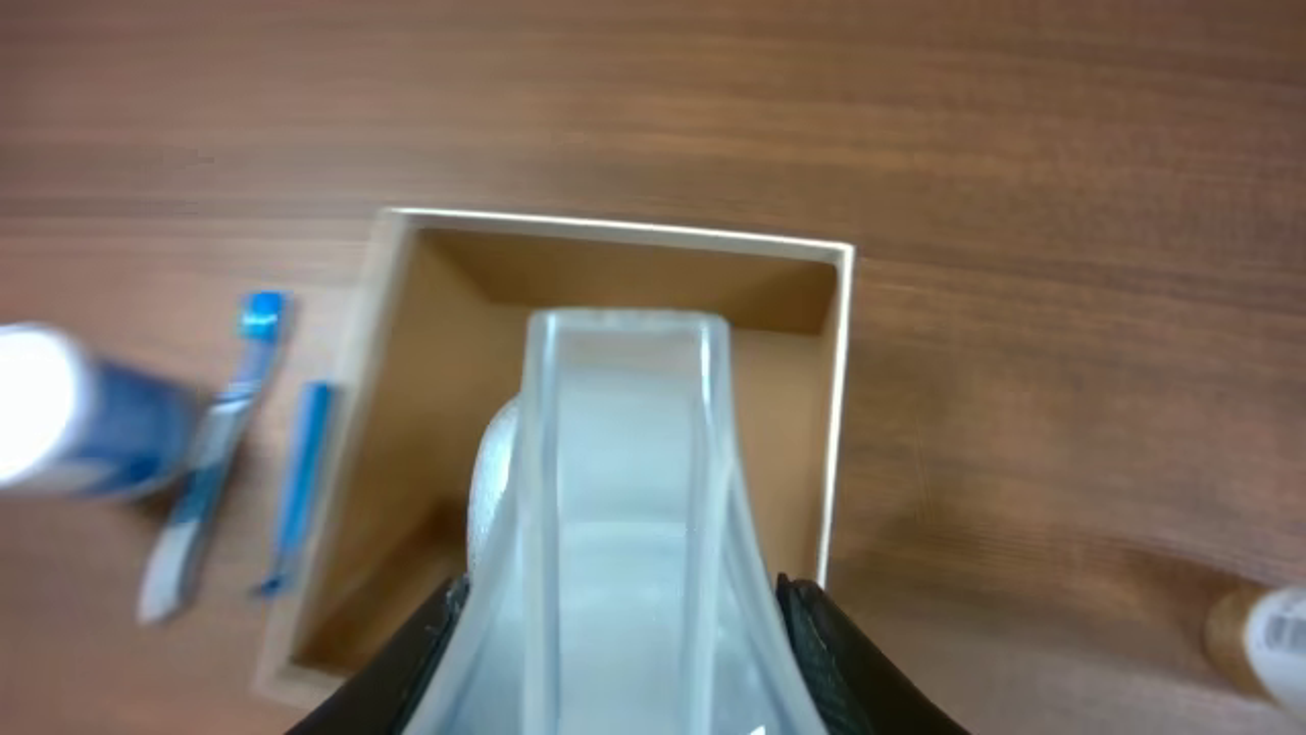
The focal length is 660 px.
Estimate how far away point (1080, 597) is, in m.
0.287
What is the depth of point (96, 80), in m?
0.463
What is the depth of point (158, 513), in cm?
36.4
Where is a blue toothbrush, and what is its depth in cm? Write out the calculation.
Position in the image: (178, 550)
Edge pixels: (154, 621), (272, 293)
Span in pixels = sqrt((272 - 154)^2 + (621 - 293)^2) = 349 px
True span ≈ 18.8 cm
Distance from the camera = focal length * true span / span in pixels = 660 * 18.8 / 349 = 35.6 cm
